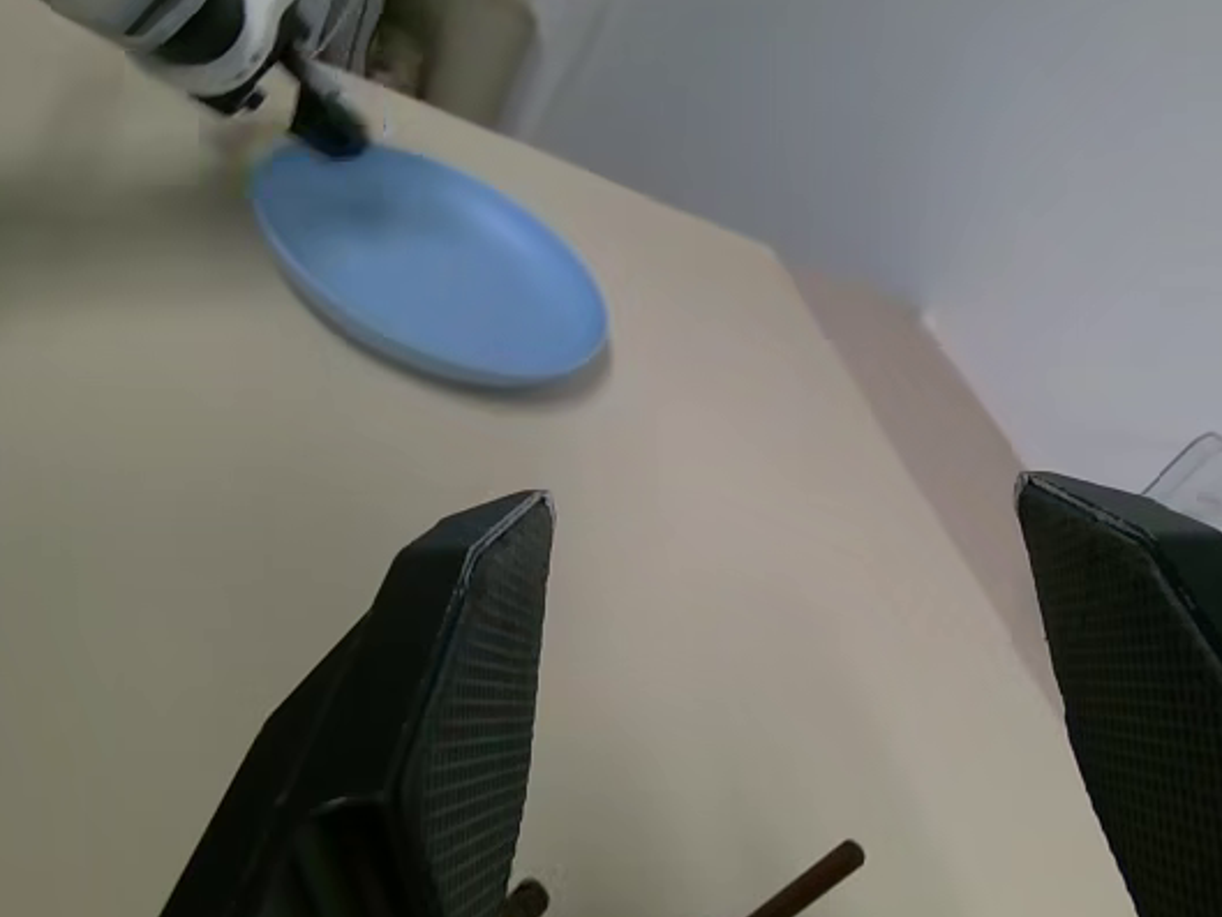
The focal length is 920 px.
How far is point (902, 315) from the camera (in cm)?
87.9
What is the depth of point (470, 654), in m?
0.071
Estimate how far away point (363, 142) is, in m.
0.477
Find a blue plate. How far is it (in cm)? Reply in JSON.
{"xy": [502, 308], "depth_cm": 50.0}
